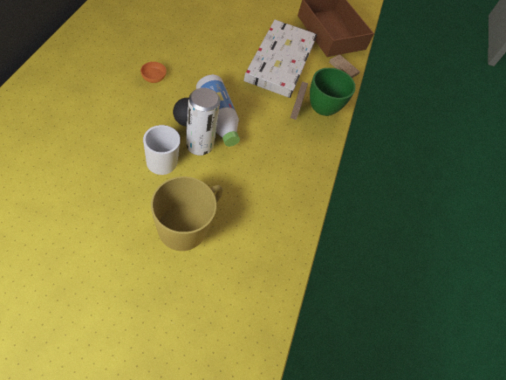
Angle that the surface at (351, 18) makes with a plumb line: 0°
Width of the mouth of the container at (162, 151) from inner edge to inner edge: 56 mm
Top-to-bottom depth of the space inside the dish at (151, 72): 14 mm
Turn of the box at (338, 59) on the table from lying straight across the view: 50°
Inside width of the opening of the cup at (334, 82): 82 mm
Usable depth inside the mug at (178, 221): 78 mm
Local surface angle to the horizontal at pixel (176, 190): 84°
